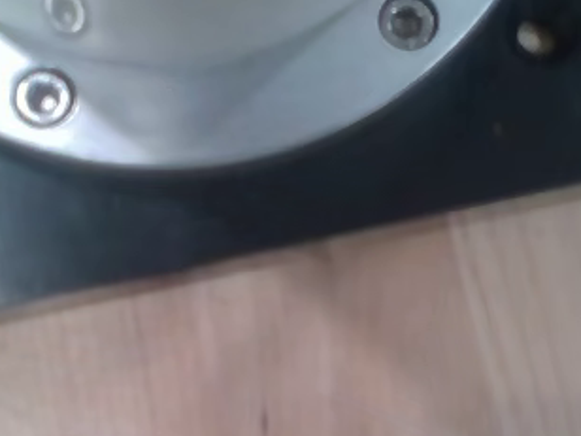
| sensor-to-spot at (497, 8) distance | 17.6 cm |
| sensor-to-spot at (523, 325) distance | 17.6 cm |
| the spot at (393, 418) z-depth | 17.4 cm |
